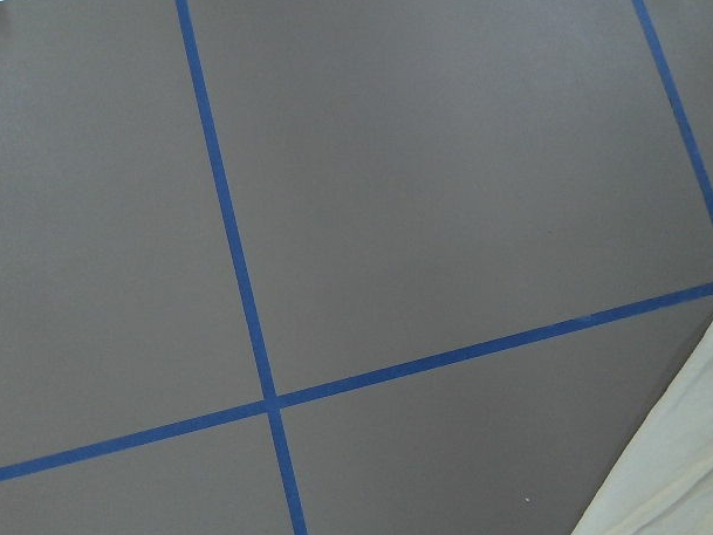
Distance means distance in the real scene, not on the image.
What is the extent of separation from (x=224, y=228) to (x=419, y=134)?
0.604ft

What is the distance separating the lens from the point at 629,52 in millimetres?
485

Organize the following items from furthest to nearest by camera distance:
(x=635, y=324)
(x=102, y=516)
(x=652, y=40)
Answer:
(x=652, y=40) > (x=635, y=324) > (x=102, y=516)

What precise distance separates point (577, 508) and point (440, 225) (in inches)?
9.81

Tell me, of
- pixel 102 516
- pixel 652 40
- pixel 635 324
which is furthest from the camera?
pixel 652 40

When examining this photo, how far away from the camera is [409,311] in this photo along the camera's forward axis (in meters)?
0.446

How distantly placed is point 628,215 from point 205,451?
0.397m

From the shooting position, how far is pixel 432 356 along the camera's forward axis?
1.449ft

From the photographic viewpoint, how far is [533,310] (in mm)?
449

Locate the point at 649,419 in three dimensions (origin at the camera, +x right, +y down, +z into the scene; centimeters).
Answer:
(23.3, 12.1, 43.5)

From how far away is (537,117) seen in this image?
47.3 centimetres

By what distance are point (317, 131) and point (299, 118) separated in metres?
0.020

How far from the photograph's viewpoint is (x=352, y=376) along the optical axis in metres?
0.438

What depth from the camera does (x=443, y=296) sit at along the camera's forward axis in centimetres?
44.9

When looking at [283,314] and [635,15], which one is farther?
[635,15]

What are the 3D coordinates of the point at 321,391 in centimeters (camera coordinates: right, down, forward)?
(-2.8, 9.9, 43.5)

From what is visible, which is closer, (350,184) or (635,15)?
(350,184)

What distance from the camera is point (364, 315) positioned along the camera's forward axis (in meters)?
0.445

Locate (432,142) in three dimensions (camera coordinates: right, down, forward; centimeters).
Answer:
(6.5, -10.7, 46.7)

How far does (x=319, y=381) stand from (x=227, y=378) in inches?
2.87

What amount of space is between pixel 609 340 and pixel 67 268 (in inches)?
17.61

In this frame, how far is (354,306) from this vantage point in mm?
446
